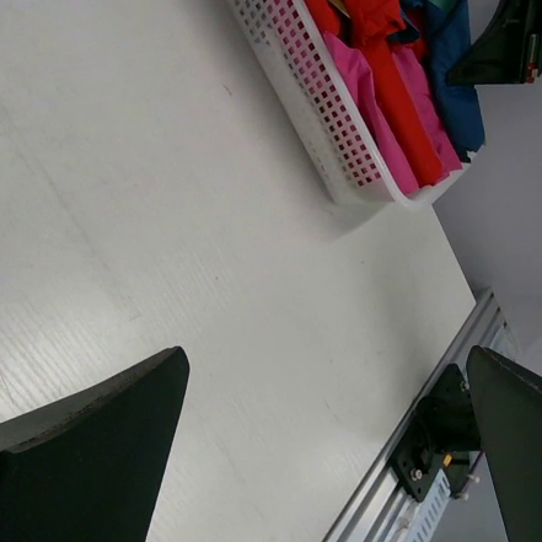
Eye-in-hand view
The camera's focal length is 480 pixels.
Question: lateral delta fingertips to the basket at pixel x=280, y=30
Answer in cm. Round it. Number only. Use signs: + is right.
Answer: -5

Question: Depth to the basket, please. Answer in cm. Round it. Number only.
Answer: 47

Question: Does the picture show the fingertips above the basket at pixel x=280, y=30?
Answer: no

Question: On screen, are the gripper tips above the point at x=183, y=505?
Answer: yes

